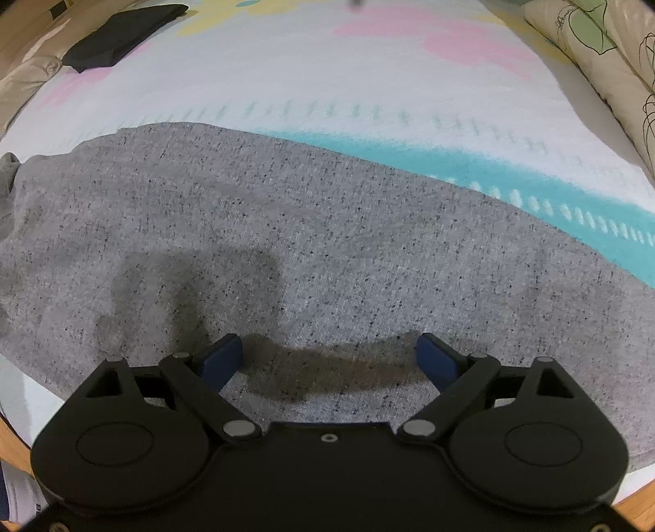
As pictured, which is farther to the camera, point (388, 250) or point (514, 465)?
point (388, 250)

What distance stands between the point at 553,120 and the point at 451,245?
0.251 metres

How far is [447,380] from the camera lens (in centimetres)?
9.9

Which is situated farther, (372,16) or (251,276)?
(372,16)

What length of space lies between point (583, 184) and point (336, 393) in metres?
0.284

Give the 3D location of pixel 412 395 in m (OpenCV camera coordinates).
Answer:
(0.042, 0.064, 0.142)

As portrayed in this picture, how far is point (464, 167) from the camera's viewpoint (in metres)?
0.210

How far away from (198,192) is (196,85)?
0.636 feet

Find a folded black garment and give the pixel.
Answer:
(118, 36)

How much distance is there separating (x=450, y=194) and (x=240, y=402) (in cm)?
17.4

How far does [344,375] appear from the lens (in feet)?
0.483

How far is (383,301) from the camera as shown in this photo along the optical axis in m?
0.159

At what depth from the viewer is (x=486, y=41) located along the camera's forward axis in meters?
0.326

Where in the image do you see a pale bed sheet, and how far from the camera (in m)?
[369,61], 0.279 m

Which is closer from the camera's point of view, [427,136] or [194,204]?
[194,204]

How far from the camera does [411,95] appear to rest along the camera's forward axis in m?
0.249

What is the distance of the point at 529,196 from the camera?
0.198 metres

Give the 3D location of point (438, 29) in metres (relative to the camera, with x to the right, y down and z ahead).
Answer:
(0.162, -0.364, 0.331)

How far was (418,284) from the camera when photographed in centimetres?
16.2
